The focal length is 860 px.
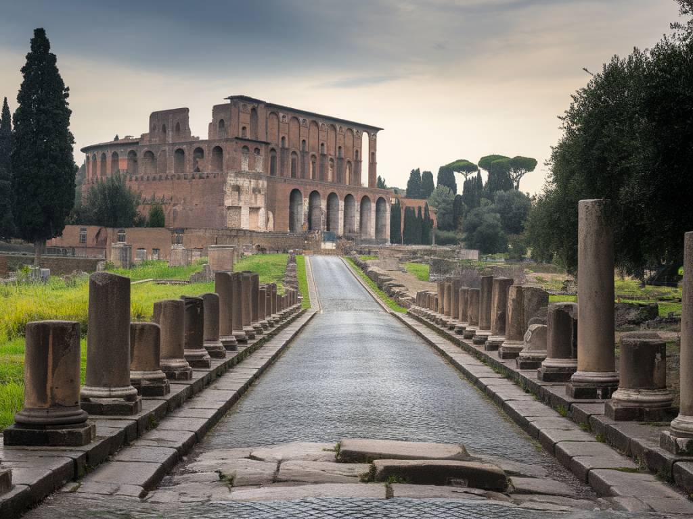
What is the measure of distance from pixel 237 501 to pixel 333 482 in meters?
0.68

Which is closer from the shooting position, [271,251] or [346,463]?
[346,463]

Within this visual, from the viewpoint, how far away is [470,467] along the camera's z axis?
5.56m

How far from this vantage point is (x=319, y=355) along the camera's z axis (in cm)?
1462

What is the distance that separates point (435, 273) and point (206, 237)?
31.7m

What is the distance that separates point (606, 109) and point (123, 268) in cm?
3691

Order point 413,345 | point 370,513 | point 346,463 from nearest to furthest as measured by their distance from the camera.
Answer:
point 370,513 → point 346,463 → point 413,345

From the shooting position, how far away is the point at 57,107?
48.6m

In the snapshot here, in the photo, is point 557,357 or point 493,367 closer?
point 557,357

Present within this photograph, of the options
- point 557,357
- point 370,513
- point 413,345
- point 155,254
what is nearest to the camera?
point 370,513

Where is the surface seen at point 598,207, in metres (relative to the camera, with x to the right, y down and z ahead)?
(2.62, -0.55, 8.93)

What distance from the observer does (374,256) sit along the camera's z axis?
68.4 meters

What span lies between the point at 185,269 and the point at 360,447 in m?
39.5

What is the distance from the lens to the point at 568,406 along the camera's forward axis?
322 inches

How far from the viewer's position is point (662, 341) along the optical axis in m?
7.43

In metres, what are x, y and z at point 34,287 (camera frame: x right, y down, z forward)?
(-8.96, 0.81, 24.64)

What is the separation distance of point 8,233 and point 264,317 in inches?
1787

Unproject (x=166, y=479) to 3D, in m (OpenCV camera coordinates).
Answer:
(-1.22, 1.48, 5.79)

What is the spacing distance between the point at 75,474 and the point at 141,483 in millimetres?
436

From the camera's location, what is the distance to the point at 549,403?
883 cm

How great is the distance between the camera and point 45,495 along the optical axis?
4.86 metres

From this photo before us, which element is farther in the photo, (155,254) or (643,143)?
(155,254)

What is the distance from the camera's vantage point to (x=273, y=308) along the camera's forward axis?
2306 cm
